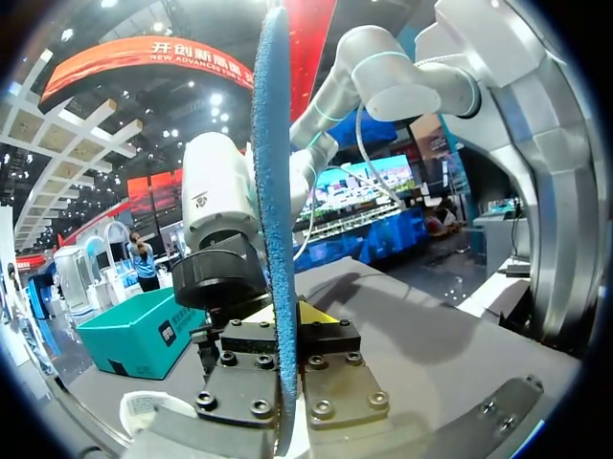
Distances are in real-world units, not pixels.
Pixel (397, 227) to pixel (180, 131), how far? Roughly 607.1 centimeters.
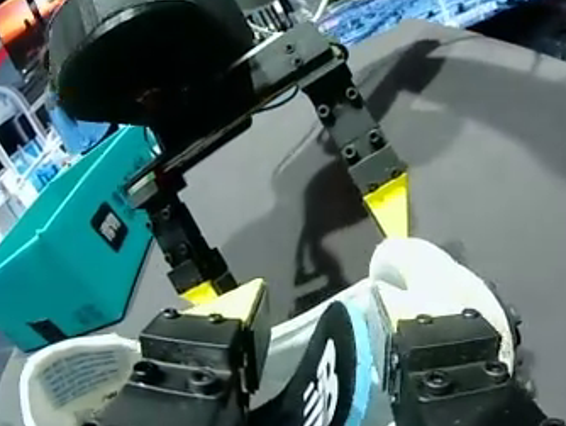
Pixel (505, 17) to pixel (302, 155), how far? Roughly 259.7 centimeters.
